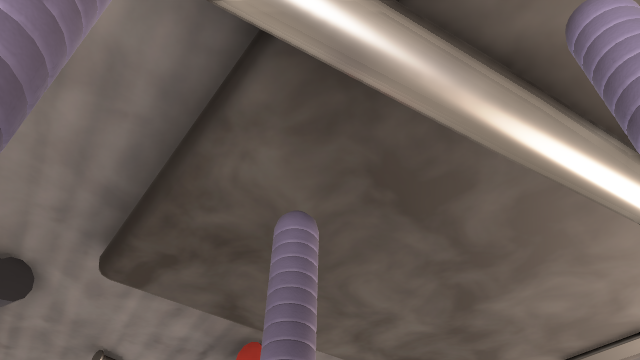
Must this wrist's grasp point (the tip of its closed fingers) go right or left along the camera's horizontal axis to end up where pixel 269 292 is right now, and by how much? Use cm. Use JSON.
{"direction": "left", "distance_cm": 2.4}

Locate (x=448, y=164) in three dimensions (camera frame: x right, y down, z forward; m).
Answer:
(0.060, -0.007, 0.218)

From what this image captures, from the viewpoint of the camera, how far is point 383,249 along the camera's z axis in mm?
267

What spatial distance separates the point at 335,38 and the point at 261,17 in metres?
0.023

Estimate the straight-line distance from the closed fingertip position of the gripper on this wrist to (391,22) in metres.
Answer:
0.023

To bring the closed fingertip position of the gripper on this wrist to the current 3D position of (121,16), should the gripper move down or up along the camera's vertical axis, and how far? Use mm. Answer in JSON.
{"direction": "up", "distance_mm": 36}

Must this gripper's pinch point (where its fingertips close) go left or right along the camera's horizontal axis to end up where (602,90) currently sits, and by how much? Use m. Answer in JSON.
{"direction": "right", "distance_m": 0.056}

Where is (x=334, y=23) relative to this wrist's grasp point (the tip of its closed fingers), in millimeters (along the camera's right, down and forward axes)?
(-3, -15, 2)

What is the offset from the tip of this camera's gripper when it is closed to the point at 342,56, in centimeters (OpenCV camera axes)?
(0.0, -0.7, 0.9)

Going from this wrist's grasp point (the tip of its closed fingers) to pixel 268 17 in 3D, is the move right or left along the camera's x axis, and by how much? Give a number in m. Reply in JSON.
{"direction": "left", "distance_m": 0.022}

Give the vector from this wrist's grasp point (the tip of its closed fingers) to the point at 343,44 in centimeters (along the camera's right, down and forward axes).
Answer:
(0.0, -1.0, 0.6)

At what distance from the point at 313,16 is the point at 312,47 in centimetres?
1.1

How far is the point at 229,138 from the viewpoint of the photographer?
0.209m

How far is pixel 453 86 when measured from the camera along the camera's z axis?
0.151 m

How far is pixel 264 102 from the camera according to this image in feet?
0.640

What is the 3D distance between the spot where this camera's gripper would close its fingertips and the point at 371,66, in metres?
0.015

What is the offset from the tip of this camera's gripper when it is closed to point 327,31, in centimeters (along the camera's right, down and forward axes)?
(-0.5, -1.3, 0.3)

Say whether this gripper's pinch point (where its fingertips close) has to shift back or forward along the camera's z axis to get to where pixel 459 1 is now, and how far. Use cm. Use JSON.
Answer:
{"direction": "forward", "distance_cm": 2.5}

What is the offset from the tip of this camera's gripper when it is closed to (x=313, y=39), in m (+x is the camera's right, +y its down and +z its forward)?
(-0.009, -0.012, 0.006)
